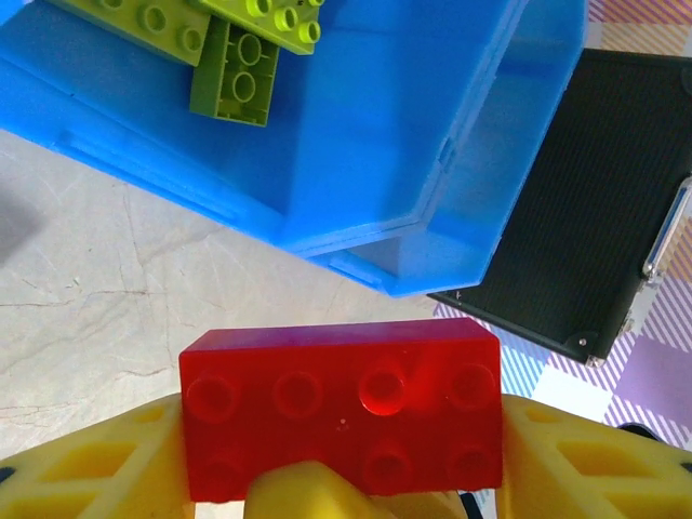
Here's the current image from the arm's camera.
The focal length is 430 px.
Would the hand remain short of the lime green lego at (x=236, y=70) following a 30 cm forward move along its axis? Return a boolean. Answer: False
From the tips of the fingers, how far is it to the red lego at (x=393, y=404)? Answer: 1.9 cm.
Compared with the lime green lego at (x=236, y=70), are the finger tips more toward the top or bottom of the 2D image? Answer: Bottom.
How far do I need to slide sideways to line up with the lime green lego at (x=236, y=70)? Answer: Left 4.6 cm.
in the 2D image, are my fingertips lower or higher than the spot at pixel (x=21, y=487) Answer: Higher.
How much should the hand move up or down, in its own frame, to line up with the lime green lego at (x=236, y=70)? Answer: Up 6.6 cm.
